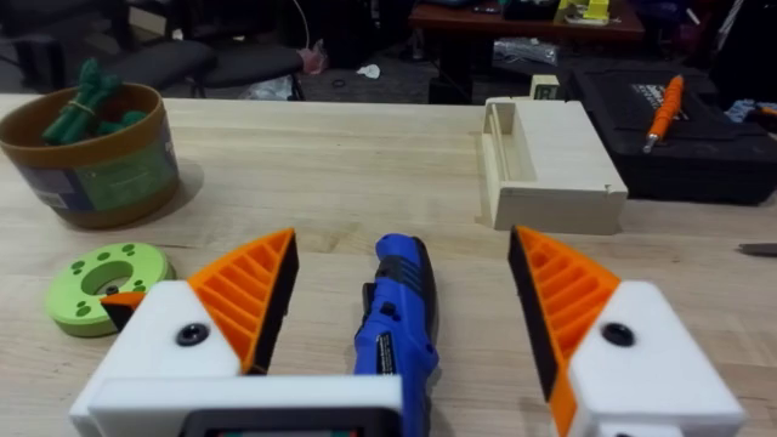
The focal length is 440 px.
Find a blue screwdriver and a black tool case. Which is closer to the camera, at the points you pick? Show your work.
Blue screwdriver: at (395, 317), depth ≈ 30.4 cm
Black tool case: at (680, 121), depth ≈ 46.0 cm
Comparison: 30.4 < 46.0
Closer to the camera: blue screwdriver
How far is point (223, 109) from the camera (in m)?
0.64
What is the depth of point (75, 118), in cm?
42.6
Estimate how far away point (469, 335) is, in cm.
33.6
